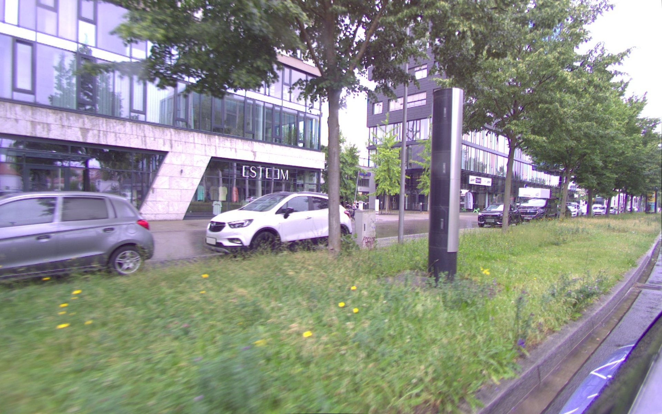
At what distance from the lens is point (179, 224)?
1522 centimetres

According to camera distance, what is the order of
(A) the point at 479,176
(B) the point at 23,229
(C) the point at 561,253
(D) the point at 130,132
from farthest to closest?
1. (A) the point at 479,176
2. (D) the point at 130,132
3. (C) the point at 561,253
4. (B) the point at 23,229

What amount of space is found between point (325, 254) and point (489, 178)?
4299 centimetres

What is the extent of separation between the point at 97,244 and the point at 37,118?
1176 centimetres

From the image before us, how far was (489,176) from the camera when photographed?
45.5 metres

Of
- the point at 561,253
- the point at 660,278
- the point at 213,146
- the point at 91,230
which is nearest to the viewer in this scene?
the point at 91,230

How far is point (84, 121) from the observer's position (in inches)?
582

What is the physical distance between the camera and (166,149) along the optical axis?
17.2 meters

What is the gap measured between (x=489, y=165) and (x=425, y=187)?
15.0 meters

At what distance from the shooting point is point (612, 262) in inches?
308

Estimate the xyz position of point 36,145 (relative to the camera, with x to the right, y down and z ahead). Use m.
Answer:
(-11.72, -2.23, 13.83)

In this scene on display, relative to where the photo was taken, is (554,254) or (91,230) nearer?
(91,230)

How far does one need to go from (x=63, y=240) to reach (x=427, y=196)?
1623 inches

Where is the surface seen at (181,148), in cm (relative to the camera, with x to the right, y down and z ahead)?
(-747, -271, 1767)

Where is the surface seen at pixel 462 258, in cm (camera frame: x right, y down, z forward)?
(292, 115, 736)

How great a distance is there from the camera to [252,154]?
67.6 ft

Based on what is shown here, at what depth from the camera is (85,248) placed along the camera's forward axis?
5607 mm

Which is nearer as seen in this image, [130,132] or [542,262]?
[542,262]

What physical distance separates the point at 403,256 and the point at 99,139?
1456 cm

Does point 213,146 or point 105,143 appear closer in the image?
point 105,143

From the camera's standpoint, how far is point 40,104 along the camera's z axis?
13908 mm

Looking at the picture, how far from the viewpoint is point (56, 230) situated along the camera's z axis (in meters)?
5.36

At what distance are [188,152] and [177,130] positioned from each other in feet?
3.87
